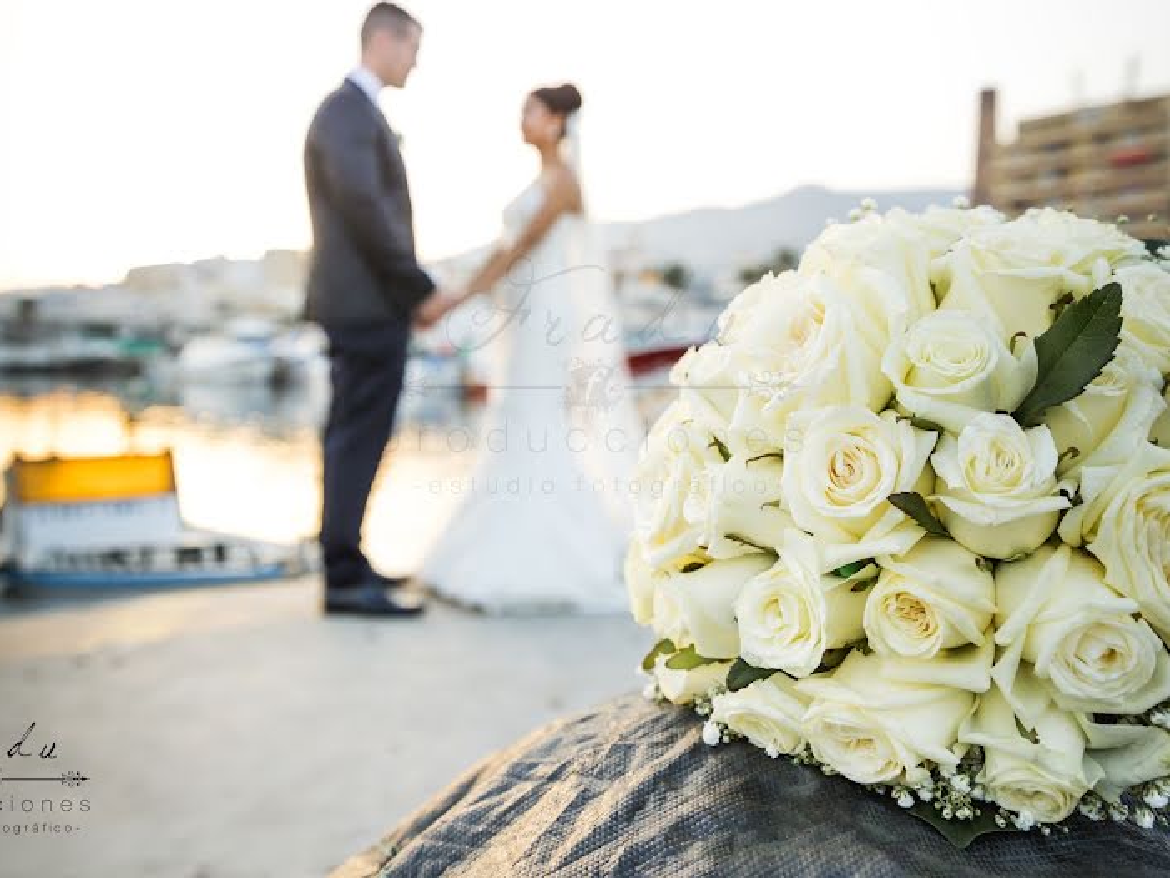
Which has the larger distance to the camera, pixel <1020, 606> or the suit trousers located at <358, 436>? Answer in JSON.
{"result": "suit trousers located at <358, 436>"}

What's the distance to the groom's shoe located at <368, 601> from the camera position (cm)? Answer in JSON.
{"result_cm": 301.1}

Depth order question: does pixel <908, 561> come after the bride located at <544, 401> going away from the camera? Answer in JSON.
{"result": false}

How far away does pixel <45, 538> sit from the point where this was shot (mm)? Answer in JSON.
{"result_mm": 3352}

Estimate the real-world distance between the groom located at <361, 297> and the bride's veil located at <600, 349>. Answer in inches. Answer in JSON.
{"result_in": 32.0}

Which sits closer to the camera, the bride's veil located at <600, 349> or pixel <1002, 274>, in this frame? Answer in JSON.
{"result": "pixel <1002, 274>"}

